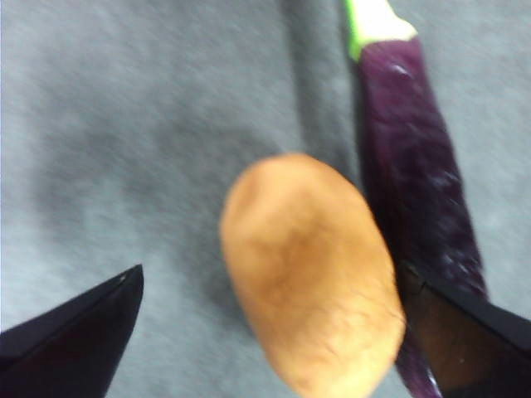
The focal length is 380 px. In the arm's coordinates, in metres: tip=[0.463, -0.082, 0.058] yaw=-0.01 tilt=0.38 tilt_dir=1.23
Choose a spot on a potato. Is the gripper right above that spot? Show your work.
Potato: pixel (311, 273)
Going straight down, the gripper lands at: (271, 275)
Offset right in the picture: about 0.013 m
Offset up in the picture: about 0.002 m
Picture right, in the arm's axes = (cos(yaw), sin(yaw)) = (cos(-0.01), sin(-0.01)) = (1.000, -0.010)
Picture up, in the arm's axes = (-sin(yaw), cos(yaw)) = (0.010, 1.000)
Move = offset right * picture right + offset up * picture up = 0.013 * (1.000, -0.010) + 0.002 * (0.010, 1.000) = (0.013, 0.002) m
Target = tip + move = (0.463, -0.082) + (0.013, 0.002) = (0.476, -0.080) m
Length of the move = sqrt(0.013^2 + 0.002^2) = 0.013 m
Lined up (within 0.02 m)? 0.013 < 0.02, so yes
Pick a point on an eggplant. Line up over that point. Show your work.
Eggplant: pixel (420, 166)
Going straight down, the gripper lands at: (271, 275)
Offset right in the picture: about 0.060 m
Offset up in the picture: about 0.040 m
Picture right, in the arm's axes = (cos(yaw), sin(yaw)) = (cos(-0.01), sin(-0.01)) = (1.000, -0.010)
Picture up, in the arm's axes = (-sin(yaw), cos(yaw)) = (0.010, 1.000)
Move = offset right * picture right + offset up * picture up = 0.060 * (1.000, -0.010) + 0.040 * (0.010, 1.000) = (0.060, 0.039) m
Target = tip + move = (0.463, -0.082) + (0.060, 0.039) = (0.523, -0.043) m
Length of the move = sqrt(0.060^2 + 0.039^2) = 0.072 m
Already lined up (within 0.02 m)? 0.072 >= 0.02, so no
